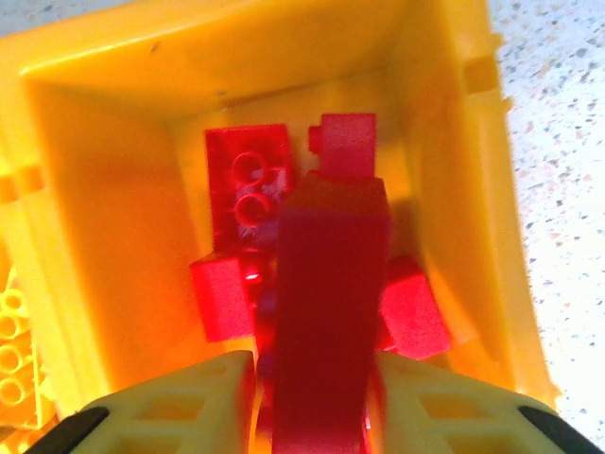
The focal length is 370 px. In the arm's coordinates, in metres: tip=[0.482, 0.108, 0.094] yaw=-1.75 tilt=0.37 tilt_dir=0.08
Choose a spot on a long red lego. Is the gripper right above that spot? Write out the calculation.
Long red lego: at (326, 312)
Spot straight below the gripper: (309, 368)
Gap right in the image ≈ 0.005 m
Gap up in the image ≈ 0.022 m
Image right, in the arm's axes = (cos(yaw), sin(yaw)) = (cos(-1.75), sin(-1.75)) = (-0.178, -0.984)
Image up, in the arm's axes = (-sin(yaw), cos(yaw)) = (0.984, -0.178)
Move = gap right × image right + gap up × image up = 0.005 × (-0.178, -0.984) + 0.022 × (0.984, -0.178) = (0.021, -0.009) m
New position = tip + move = (0.482, 0.108) + (0.021, -0.009) = (0.503, 0.099) m
Distance to move = √(0.021² + (-0.009)²) = 0.023 m
Lined up (within 0.02 m)? 0.023 ≥ 0.02, so no
